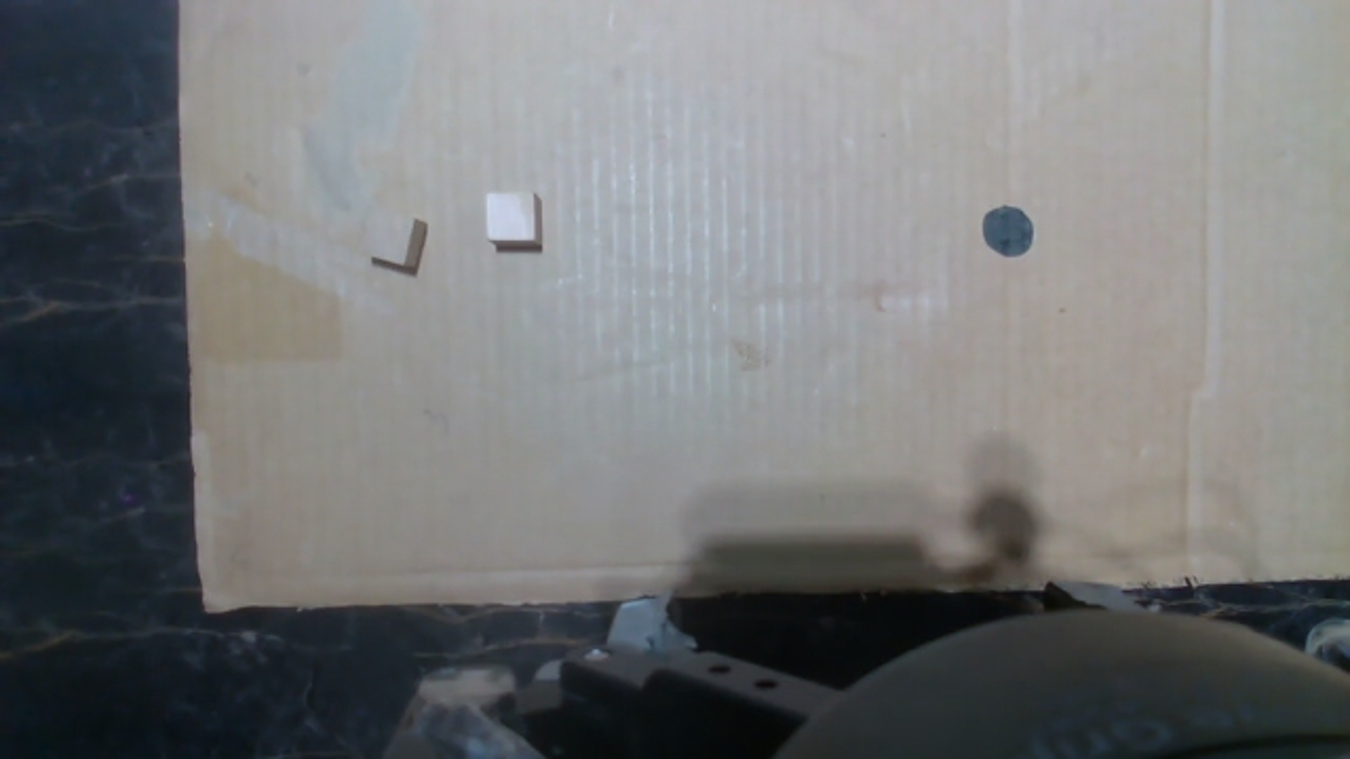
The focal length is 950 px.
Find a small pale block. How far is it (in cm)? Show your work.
Position in the image: (513, 207)
Endpoints: (514, 192), (514, 247)
Size in the image = 247 − 192 = 55 px
Actual size ≈ 2.2 cm
Depth = focal length × actual size ÷ size in the image = 950 × 2.2 ÷ 55 = 38.0 cm
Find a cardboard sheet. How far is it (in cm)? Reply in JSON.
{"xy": [756, 393], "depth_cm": 41.4}
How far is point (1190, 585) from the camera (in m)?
0.421
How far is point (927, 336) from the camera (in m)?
0.418
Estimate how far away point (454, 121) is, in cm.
40.6
